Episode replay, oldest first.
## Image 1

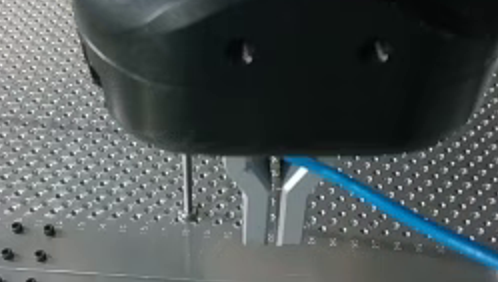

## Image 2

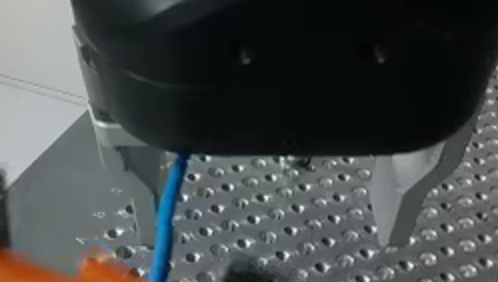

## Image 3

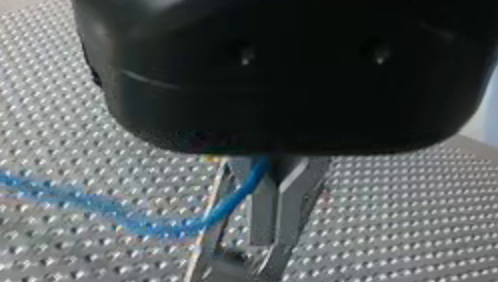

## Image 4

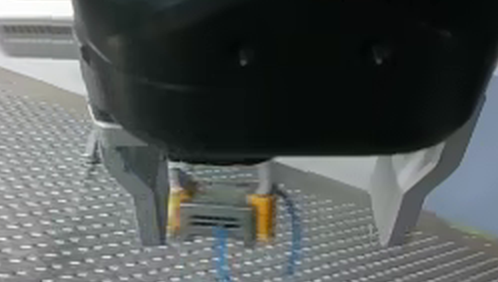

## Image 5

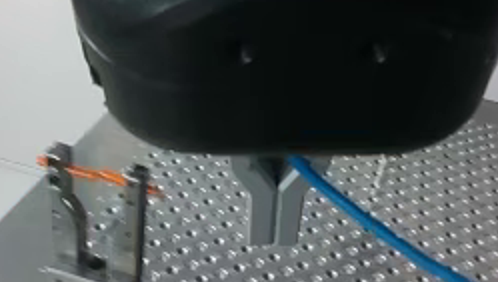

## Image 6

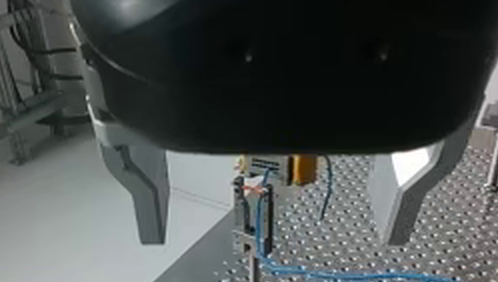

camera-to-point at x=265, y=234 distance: 18 inches
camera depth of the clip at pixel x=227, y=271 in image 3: 9 inches
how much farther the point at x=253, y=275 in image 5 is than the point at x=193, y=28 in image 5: 12 inches
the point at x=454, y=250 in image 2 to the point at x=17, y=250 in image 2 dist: 9 inches
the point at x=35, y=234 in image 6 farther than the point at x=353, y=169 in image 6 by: 41 inches
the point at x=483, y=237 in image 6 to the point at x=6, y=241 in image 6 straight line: 60 inches
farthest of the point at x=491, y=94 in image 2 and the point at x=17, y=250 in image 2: the point at x=491, y=94 in image 2
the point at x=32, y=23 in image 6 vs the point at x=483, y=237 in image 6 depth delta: 59 inches
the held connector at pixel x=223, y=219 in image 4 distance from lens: 15 inches
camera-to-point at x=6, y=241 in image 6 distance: 72 inches
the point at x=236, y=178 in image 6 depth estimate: 18 inches
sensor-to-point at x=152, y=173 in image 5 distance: 19 inches
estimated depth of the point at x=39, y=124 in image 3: 20 inches
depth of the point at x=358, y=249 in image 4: 25 inches
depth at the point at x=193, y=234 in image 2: 12 inches
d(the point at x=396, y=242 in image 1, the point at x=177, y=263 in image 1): 8 inches
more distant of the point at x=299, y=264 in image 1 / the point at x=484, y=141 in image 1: the point at x=484, y=141 in image 1
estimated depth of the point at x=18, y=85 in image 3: 22 inches
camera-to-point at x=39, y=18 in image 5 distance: 52 inches
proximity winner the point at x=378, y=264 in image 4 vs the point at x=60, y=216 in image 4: the point at x=60, y=216 in image 4
